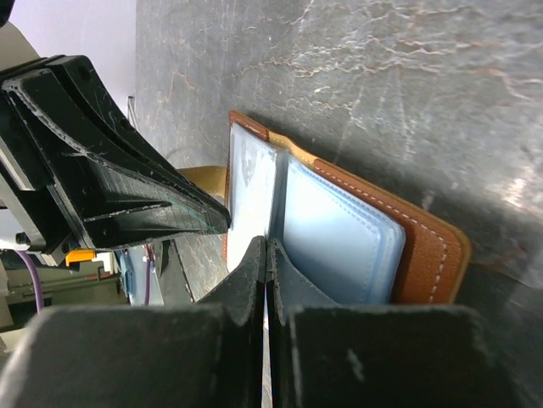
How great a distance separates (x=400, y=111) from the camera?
0.100 metres

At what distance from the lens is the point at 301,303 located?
7.8cm

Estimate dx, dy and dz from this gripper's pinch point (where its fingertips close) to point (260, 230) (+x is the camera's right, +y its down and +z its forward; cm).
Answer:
(-0.2, -0.6, 0.7)

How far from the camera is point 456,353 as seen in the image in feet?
0.102

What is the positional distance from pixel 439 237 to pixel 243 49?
15.8 centimetres

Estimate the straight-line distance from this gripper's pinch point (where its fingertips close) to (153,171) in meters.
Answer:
0.078

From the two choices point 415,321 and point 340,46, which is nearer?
point 415,321

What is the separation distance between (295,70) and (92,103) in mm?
108

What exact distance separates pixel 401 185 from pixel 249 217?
0.085 meters

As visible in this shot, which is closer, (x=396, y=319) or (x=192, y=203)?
(x=396, y=319)

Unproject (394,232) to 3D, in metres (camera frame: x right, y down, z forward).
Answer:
(0.033, 0.007, 0.089)

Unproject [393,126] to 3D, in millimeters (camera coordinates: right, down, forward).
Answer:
(38, -24, 102)

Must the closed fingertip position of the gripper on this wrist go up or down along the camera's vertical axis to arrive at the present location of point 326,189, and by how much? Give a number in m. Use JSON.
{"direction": "up", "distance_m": 0.023}

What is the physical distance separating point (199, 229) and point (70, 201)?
2.75 inches

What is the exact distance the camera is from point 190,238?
0.323 metres

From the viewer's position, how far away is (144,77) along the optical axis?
49.0 cm

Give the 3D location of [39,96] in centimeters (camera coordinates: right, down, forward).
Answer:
(-10.3, -4.8, 14.6)

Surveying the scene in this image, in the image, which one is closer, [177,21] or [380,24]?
[380,24]

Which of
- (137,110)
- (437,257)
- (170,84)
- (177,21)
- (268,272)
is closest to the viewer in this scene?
(437,257)

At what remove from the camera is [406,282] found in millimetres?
89

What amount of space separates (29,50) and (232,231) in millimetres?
145

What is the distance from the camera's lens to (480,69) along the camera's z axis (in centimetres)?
7.8

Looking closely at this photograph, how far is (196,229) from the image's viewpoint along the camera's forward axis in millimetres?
198

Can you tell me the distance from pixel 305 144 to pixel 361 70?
40mm

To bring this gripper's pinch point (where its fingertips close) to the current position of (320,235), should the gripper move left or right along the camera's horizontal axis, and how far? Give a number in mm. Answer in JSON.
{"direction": "right", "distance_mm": 20}

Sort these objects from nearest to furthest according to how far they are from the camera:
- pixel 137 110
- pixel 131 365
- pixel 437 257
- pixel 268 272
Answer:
pixel 131 365, pixel 437 257, pixel 268 272, pixel 137 110

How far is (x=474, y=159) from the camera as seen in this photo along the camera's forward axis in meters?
0.081
